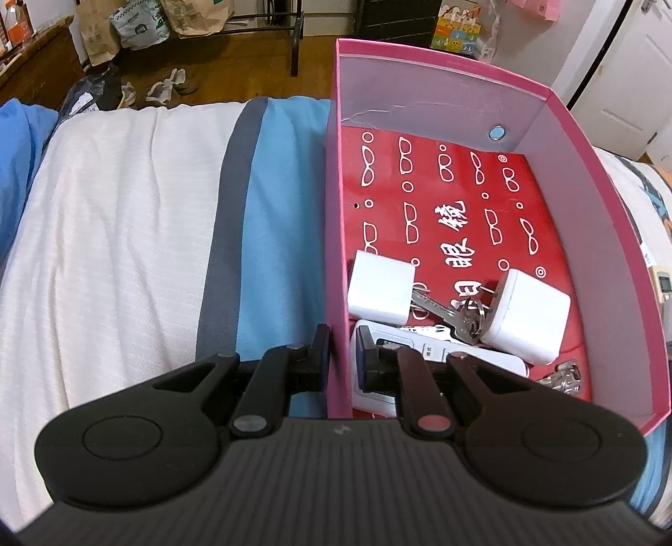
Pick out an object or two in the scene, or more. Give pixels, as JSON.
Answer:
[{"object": "pink box", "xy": [336, 234]}, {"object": "white door", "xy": [621, 80]}, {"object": "white remote", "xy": [428, 350]}]

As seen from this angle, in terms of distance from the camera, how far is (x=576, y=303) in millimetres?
212

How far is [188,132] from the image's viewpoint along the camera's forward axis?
0.985ft

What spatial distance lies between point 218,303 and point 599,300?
0.300 meters

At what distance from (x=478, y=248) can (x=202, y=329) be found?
0.224 metres

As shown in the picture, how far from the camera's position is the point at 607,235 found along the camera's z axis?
0.177 m

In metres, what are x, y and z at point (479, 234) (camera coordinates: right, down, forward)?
(0.117, -0.022, 0.246)

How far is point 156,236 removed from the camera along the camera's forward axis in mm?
235

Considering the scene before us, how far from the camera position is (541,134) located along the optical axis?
24.6 cm

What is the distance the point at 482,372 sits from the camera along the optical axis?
0.085 meters

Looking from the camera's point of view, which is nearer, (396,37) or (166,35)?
(166,35)

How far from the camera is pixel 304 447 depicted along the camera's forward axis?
53 mm

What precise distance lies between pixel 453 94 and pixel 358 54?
95 mm

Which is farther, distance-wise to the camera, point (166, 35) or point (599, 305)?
point (166, 35)

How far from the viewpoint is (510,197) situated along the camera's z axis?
0.862ft

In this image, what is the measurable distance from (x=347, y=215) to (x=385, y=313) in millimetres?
88

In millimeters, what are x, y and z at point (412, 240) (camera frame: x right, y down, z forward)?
(56, -16, 241)
